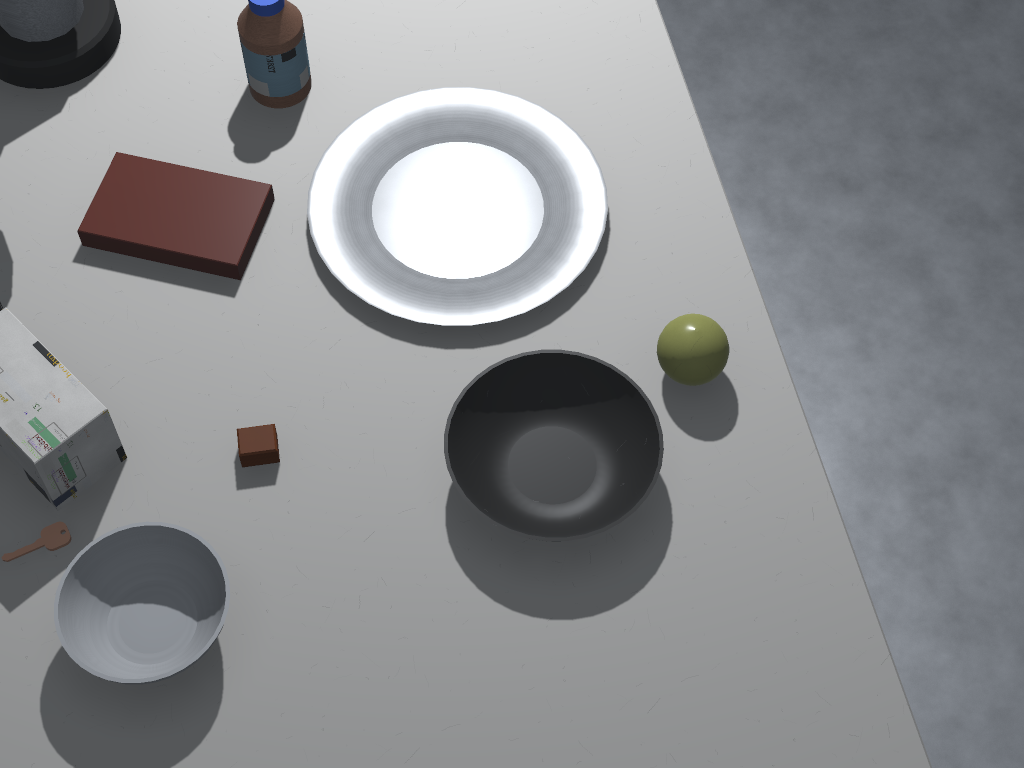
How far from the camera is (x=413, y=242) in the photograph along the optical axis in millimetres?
1353

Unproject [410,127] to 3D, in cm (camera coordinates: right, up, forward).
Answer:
(-8.9, 22.4, 141.0)

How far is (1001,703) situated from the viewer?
180.7 cm

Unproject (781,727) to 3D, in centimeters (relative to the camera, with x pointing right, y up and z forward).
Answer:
(19.0, -24.2, 114.0)

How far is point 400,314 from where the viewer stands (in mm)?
1302

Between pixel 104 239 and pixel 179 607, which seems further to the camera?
pixel 104 239

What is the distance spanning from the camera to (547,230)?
135.8cm

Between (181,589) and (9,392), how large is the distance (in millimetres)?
193

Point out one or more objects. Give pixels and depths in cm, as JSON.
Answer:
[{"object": "box", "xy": [177, 215], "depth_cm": 134.4}, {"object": "bowl", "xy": [553, 445], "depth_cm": 125.3}]

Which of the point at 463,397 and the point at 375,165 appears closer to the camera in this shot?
the point at 463,397

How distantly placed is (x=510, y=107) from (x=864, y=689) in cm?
58.9

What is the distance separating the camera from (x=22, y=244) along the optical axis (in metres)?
1.354

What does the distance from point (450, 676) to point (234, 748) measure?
0.159 m

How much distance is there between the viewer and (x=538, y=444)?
4.111 feet

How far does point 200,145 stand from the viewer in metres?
1.411

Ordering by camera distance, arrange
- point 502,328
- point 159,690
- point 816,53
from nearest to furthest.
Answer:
point 159,690 < point 502,328 < point 816,53

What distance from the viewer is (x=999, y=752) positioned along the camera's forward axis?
1.777 m

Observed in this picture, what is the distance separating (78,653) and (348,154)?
1.620 feet
